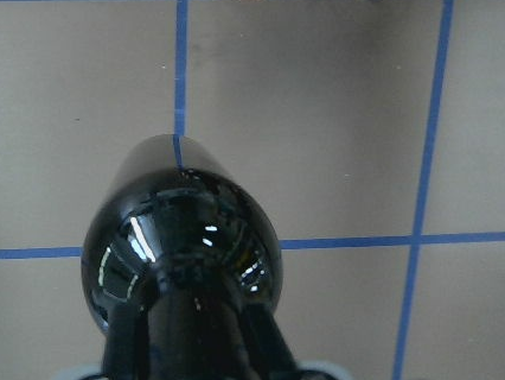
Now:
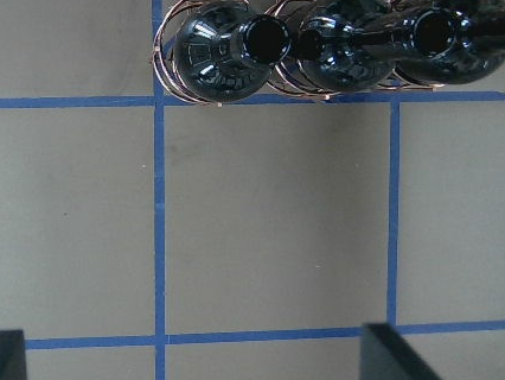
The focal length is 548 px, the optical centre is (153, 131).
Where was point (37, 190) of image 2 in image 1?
[46, 93]
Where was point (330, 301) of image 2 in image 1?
[356, 210]
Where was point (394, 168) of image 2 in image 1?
[438, 71]
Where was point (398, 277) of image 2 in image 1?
[430, 187]
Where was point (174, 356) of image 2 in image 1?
hidden
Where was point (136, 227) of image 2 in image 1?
[155, 134]
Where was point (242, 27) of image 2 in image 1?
out of view
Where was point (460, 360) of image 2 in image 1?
[484, 269]
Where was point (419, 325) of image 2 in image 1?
[446, 235]
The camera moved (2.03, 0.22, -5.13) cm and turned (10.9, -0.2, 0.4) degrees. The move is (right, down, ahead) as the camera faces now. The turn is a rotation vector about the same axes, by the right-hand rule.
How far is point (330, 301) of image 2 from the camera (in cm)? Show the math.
Match in image 1: (356, 210)
Lens distortion: small
With the camera's turn undone = (356, 210) rotated by (-10.9, 0.2, -0.4) degrees = (369, 319)
Parallax in x = 369 − 330 = 39 px
Pixels from centre = 369 − 153 = 216 px
Depth = (focal length × move right − pixels from centre × move ahead) ÷ parallax = (548 × 2.03 − 216 × (-5.13)) ÷ 39 = (1112.44 − (-1108.08)) ÷ 39 = 2220.52 ÷ 39 = 56.9 cm
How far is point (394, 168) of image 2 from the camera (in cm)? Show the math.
Match in image 1: (438, 71)
Lens distortion: small
With the camera's turn undone = (438, 71) rotated by (-10.9, 0.2, -0.4) degrees = (440, 174)
Parallax in x = 440 − 394 = 46 px
Pixels from centre = 440 − 153 = 287 px
Depth = (focal length × move right − pixels from centre × move ahead) ÷ parallax = (548 × 2.03 − 287 × (-5.13)) ÷ 46 = (1112.44 − (-1472.31)) ÷ 46 = 2584.75 ÷ 46 = 56.2 cm
